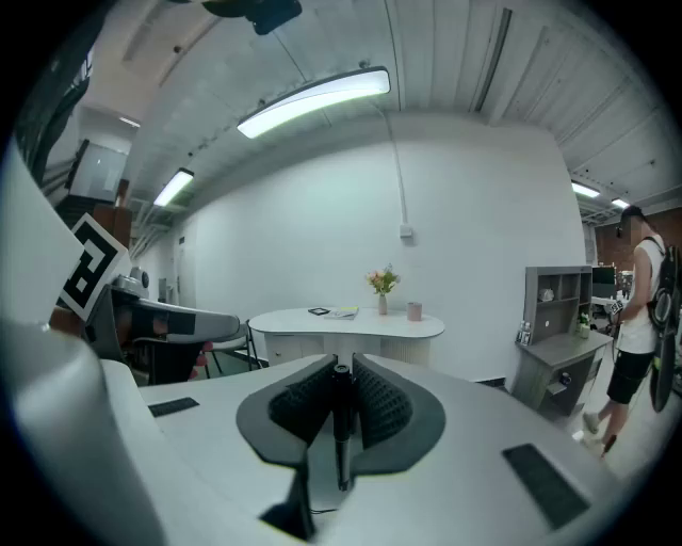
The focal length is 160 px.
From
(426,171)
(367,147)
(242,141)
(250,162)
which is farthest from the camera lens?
(250,162)

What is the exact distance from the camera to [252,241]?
1.731m

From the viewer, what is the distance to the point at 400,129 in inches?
46.13

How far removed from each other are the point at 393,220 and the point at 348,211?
1.277 feet

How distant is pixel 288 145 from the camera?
1.571 m

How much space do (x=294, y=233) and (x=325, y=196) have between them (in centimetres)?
45.9

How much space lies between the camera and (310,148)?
146.9 cm

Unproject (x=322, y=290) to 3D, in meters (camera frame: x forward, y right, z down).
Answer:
(1.432, -0.194, 0.153)

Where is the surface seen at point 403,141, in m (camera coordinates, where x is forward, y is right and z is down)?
(1.170, 0.537, -1.199)

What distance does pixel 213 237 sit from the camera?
6.677 ft

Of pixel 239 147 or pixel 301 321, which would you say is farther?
pixel 239 147

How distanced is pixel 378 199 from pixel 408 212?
26.8 cm

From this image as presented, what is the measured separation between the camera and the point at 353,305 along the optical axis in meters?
1.339

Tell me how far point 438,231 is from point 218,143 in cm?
264.6

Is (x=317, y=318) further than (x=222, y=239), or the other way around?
(x=222, y=239)

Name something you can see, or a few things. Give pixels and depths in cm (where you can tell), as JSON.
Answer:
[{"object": "pen holder", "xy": [415, 312], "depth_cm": 88.1}, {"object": "black marker", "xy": [342, 427]}]

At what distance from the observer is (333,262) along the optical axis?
139.6 cm

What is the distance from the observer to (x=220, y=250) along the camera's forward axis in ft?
6.458
